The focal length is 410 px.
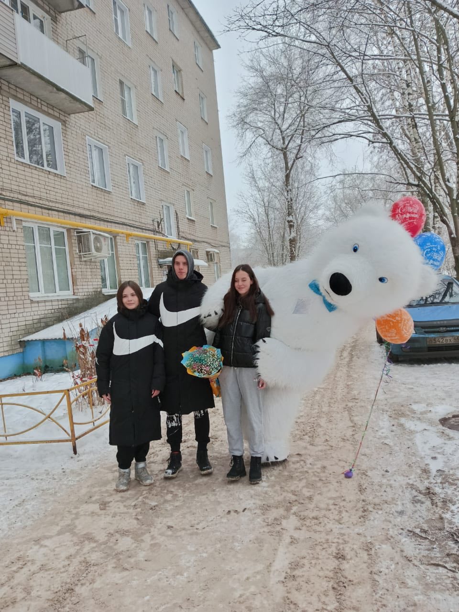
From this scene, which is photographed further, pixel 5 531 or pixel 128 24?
pixel 128 24

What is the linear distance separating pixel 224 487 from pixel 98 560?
111 cm

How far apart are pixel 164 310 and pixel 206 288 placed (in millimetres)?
431

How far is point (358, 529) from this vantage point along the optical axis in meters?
2.60

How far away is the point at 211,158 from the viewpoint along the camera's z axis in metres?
19.0

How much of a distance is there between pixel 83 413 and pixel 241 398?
9.31ft

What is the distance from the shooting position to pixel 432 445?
3.70m

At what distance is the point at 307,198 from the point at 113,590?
23.0m

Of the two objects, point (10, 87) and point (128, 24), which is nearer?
point (10, 87)

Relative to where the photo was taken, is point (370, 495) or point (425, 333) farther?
point (425, 333)

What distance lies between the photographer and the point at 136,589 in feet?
7.13

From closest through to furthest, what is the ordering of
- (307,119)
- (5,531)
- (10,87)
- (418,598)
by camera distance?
(418,598)
(5,531)
(10,87)
(307,119)

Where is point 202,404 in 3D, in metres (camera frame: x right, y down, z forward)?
(-0.23, 0.83, 3.43)

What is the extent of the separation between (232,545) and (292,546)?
364 millimetres

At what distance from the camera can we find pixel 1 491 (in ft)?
11.3

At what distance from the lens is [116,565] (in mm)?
2391

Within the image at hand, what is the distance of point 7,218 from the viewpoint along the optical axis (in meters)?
7.84

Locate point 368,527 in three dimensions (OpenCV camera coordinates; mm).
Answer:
(890, 1417, 2613)

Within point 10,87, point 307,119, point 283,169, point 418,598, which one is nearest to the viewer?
point 418,598

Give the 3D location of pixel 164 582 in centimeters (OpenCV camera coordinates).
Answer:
(-35, 151, 222)

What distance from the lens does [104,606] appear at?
2.07 meters

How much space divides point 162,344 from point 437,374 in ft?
15.0

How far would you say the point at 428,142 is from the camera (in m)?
9.52
